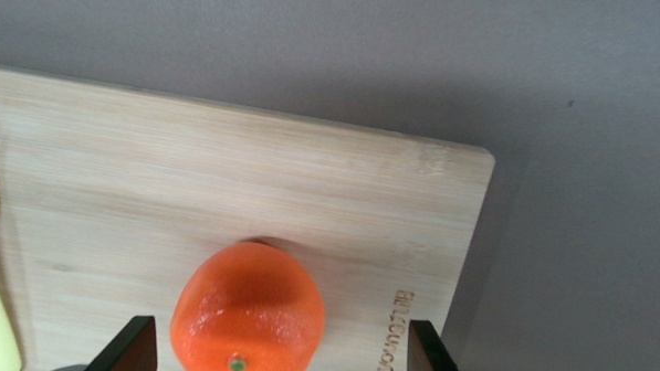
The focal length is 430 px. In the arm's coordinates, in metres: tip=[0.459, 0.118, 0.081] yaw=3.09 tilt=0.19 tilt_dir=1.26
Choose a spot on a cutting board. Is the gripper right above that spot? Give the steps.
Cutting board: pixel (125, 184)
Going straight down, the gripper lands at: (290, 296)
Offset right in the image ≈ -0.091 m
Offset up in the image ≈ 0.042 m
Image right, in the arm's axes = (cos(yaw), sin(yaw)) = (cos(3.09), sin(3.09)) = (-0.999, 0.052)
Image up, in the arm's axes = (-sin(yaw), cos(yaw)) = (-0.052, -0.999)
Move = offset right · image right + offset up · image up = -0.091 · (-0.999, 0.052) + 0.042 · (-0.052, -0.999) = (0.089, -0.047) m
Goal = tip + move = (0.459, 0.118) + (0.089, -0.047) = (0.548, 0.071) m
Length of the move = √(0.089² + (-0.047)²) = 0.101 m
Lined up (within 0.02 m)? 0.101 ≥ 0.02, so no
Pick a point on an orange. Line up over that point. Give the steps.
Orange: pixel (248, 319)
Going straight down, the gripper lands at: (290, 296)
Offset right in the image ≈ -0.019 m
Offset up in the image ≈ -0.006 m
Image right, in the arm's axes = (cos(yaw), sin(yaw)) = (cos(3.09), sin(3.09)) = (-0.999, 0.052)
Image up, in the arm's axes = (-sin(yaw), cos(yaw)) = (-0.052, -0.999)
Move = offset right · image right + offset up · image up = -0.019 · (-0.999, 0.052) + (-0.006) · (-0.052, -0.999) = (0.019, 0.005) m
Goal = tip + move = (0.459, 0.118) + (0.019, 0.005) = (0.478, 0.123) m
Length of the move = √(0.019² + 0.005²) = 0.01965 m
Lined up to begin with (within 0.02 m)? 0.01965 < 0.02, so yes
